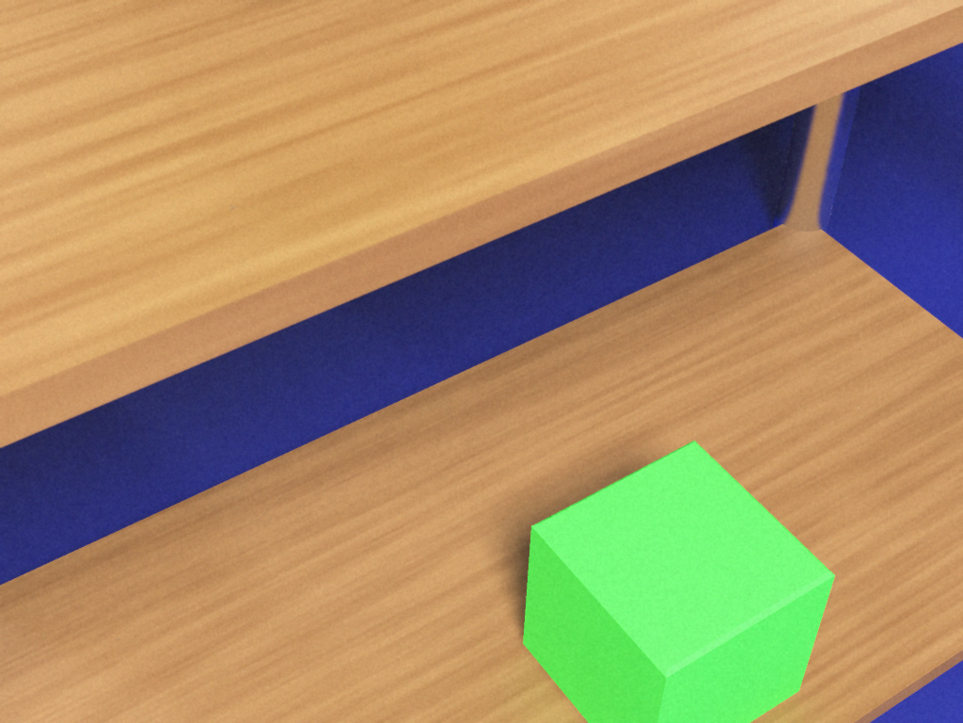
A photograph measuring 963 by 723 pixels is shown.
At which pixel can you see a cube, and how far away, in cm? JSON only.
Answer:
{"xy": [672, 598], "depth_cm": 32.3}

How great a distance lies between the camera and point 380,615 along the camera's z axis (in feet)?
1.24

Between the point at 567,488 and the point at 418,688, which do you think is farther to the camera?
the point at 567,488

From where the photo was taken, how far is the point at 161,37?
185 mm

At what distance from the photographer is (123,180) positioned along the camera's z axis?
0.539 ft

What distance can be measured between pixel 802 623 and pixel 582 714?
58mm

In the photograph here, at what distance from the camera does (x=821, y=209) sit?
0.48 metres

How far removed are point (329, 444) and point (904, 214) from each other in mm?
223

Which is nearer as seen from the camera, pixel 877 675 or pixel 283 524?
pixel 877 675

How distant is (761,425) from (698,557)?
4.13 inches

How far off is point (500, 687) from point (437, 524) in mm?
54

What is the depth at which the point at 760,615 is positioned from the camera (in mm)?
320

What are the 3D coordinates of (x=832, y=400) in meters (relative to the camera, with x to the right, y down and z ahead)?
(0.104, 0.012, 0.435)

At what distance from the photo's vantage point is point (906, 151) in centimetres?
53.6

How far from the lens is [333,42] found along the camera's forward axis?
0.18 meters

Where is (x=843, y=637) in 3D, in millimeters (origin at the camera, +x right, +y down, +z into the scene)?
(92, 70, 375)

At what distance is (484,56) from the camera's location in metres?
0.18

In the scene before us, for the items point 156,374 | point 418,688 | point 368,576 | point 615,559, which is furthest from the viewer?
point 368,576
